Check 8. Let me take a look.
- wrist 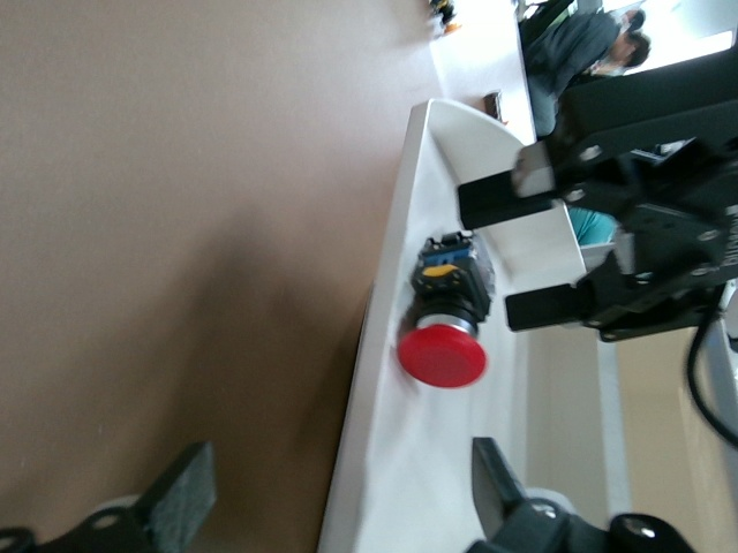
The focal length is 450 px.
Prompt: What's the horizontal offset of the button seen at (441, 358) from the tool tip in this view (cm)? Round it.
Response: About 4 cm to the right.

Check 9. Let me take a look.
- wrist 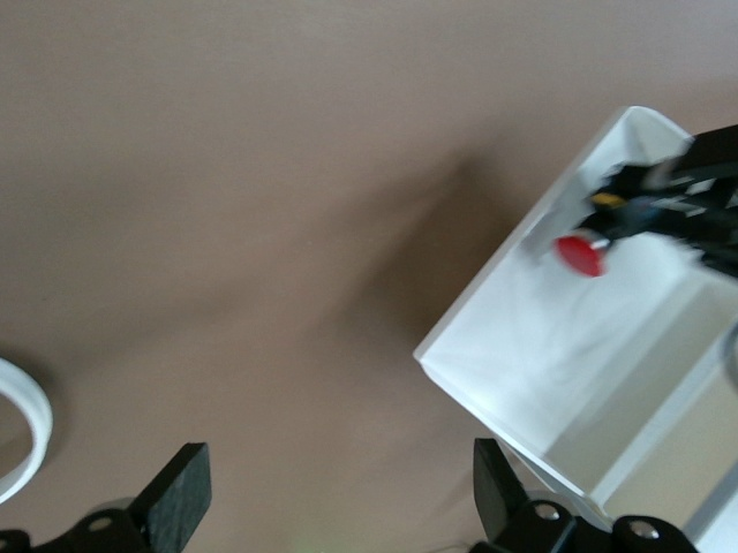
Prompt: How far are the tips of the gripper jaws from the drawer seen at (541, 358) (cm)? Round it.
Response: It's 29 cm.

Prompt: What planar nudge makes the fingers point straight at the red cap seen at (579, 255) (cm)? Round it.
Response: 17 cm to the right and 7 cm up.

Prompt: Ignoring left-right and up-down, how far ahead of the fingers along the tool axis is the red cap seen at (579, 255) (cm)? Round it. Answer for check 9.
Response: 19 cm or so.

